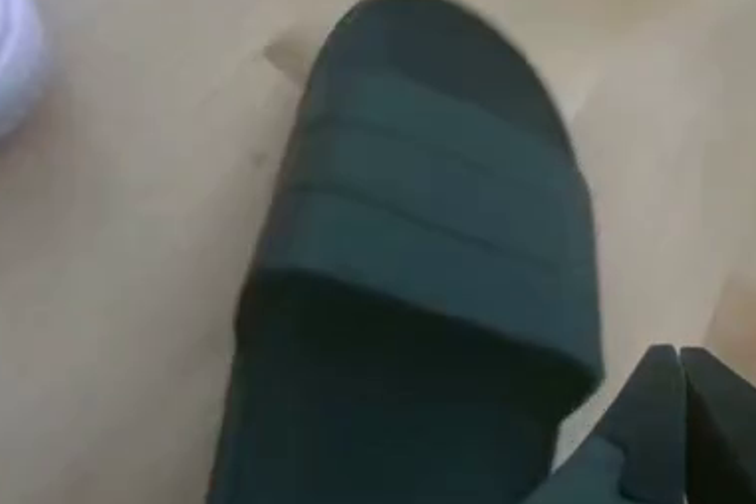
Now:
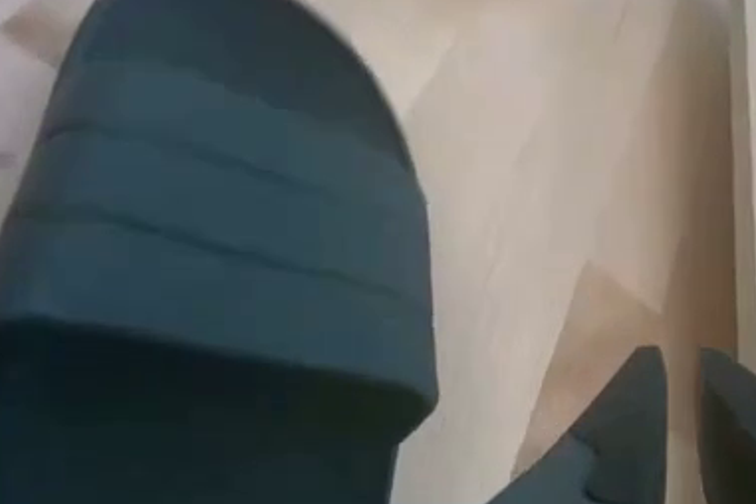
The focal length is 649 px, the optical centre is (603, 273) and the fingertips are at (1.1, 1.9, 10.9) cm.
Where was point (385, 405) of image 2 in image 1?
[552, 376]
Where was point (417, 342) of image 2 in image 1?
[582, 320]
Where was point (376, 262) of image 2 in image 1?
[543, 239]
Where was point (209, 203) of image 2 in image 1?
[421, 184]
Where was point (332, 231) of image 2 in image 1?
[513, 212]
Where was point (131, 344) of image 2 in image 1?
[363, 299]
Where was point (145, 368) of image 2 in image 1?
[371, 321]
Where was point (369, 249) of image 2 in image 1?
[543, 230]
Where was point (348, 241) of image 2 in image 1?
[526, 222]
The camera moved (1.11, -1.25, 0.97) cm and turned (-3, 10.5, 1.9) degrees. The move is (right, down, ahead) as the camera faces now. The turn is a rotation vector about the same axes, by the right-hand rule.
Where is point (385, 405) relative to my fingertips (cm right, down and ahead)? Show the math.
Match in image 1: (552, 376)
Lens distortion: small
Without the rotation = (552, 376) rotated by (3, -10.5, -1.9) degrees = (433, 348)
Disparity in y = 348 − 405 = -57 px
Pixels from centre = 348 − 273 = 75 px
Depth = (focal length × move down − pixels from centre × move ahead) ÷ disparity = (649 × (-1.25) − 75 × 0.97) ÷ (-57) = (-811.25 − 72.75) ÷ (-57) = -884 ÷ (-57) = 15.5 cm
Right of the camera = (x − centre x) × depth ÷ focal length = (385 − 603) × 15.5 ÷ 649 = -5.2 cm
Down from the camera = (y − centre y) × depth ÷ focal length = (405 − 273) × 15.5 ÷ 649 = 3.2 cm
From the fingertips = (right, down, depth) − fingertips = (-5.2, 3.2, 15.5) − (1.1, 1.9, 10.9) = (-6.3, 1.3, 4.6) cm
Between the fingers? no
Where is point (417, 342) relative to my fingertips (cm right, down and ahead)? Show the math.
Match in image 1: (582, 320)
Lens distortion: small
Without the rotation = (582, 320) rotated by (3, -10.5, -1.9) degrees = (462, 289)
Disparity in y = 289 − 342 = -53 px
Pixels from centre = 289 − 273 = 16 px
Depth = (focal length × move down − pixels from centre × move ahead) ÷ disparity = (649 × (-1.25) − 16 × 0.97) ÷ (-53) = (-811.25 − 15.52) ÷ (-53) = -826.77 ÷ (-53) = 15.6 cm
Right of the camera = (x − centre x) × depth ÷ focal length = (417 − 603) × 15.6 ÷ 649 = -4.5 cm
Down from the camera = (y − centre y) × depth ÷ focal length = (342 − 273) × 15.6 ÷ 649 = 1.7 cm
From the fingertips = (right, down, depth) − fingertips = (-4.5, 1.7, 15.6) − (1.1, 1.9, 10.9) = (-5.6, -0.2, 4.7) cm
Between the fingers? no
